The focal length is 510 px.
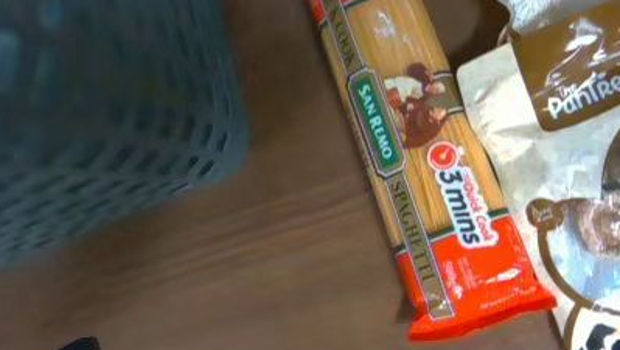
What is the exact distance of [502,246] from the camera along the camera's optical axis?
0.314 meters

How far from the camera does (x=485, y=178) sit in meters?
0.327

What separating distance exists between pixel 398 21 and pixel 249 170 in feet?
0.570

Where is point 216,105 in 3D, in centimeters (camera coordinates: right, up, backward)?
(-6.7, 5.1, -37.8)

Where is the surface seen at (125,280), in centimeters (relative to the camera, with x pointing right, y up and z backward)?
(-16.8, -9.7, -47.7)

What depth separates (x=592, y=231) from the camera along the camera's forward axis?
0.986ft

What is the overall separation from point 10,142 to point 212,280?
233mm

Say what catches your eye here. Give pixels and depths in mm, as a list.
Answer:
- pasta (424, 165): 337 mm

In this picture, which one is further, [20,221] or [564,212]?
[20,221]

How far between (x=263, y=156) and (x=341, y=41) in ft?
0.387

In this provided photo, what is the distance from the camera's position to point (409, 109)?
34.6cm

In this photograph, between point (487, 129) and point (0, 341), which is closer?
point (487, 129)

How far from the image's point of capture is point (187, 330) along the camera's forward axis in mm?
442

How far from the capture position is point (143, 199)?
0.417m

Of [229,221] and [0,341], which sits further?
[0,341]

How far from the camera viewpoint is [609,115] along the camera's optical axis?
292mm

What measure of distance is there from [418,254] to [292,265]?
0.115m

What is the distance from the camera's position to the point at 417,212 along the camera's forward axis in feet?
1.106
